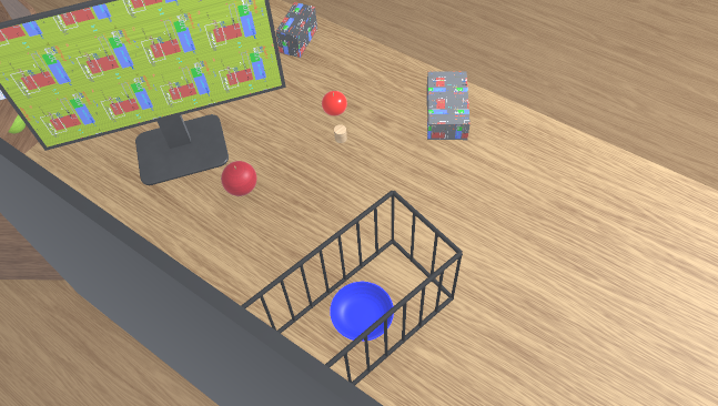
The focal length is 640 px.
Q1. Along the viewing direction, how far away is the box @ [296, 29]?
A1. approx. 1.68 m

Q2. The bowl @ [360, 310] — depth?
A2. approx. 1.32 m

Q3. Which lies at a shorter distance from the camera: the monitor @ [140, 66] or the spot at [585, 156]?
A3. the monitor @ [140, 66]

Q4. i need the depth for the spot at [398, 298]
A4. approx. 1.34 m

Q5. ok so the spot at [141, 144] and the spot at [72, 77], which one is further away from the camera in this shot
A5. the spot at [141, 144]

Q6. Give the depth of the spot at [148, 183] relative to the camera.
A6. approx. 1.51 m

